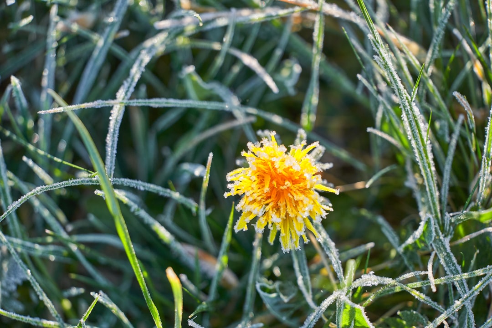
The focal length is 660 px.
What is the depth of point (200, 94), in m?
0.23
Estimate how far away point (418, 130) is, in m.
0.17
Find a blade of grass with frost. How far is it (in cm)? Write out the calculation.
Position in the image: (220, 107)
Endpoints: (41, 112), (365, 166)
Apparent size = √((365 − 41)² + (166 − 112)²) = 328 px
Real size ≈ 9.8 cm
Depth = focal length × real size ÷ apparent size = 660 × 9.8 ÷ 328 = 19.7 cm
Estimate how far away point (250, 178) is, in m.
0.17
